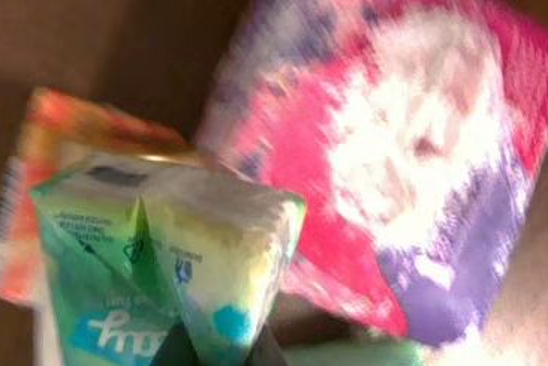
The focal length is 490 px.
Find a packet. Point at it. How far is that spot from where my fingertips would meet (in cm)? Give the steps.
Where the fingertips would meet: pixel (213, 351), depth ≈ 9.5 cm
Packet: pixel (384, 107), depth ≈ 16.0 cm
Ahead = object depth − fingertip depth = 16.0 − 9.5 = 6.5 cm
Right of the fingertips ≈ 5.6 cm
Down from the fingertips ≈ -5.6 cm
Straight-line distance = √(ahead² + right² + down²) = √(6.5² + 5.6² + (-5.6)²) = 10.2 cm
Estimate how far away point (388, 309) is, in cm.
17.0
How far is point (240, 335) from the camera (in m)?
0.08
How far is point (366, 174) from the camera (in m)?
0.16
